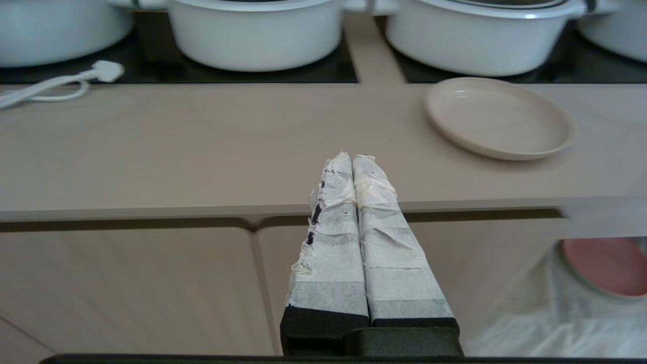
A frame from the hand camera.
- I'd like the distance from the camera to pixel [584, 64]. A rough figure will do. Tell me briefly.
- Roughly 0.64 m from the viewpoint.
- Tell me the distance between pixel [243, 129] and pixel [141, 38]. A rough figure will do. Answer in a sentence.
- My estimate is 0.39 m.
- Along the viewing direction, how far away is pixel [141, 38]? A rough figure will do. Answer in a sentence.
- That's 0.65 m.
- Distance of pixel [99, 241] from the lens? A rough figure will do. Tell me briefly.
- About 0.39 m.
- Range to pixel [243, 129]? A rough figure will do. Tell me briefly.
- Somewhere near 0.46 m.
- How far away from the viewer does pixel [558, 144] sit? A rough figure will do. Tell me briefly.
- 0.44 m.
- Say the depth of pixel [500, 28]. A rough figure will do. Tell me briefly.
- Looks like 0.52 m.
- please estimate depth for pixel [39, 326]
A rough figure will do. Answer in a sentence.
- Pixel [39, 326] sits about 0.54 m away.
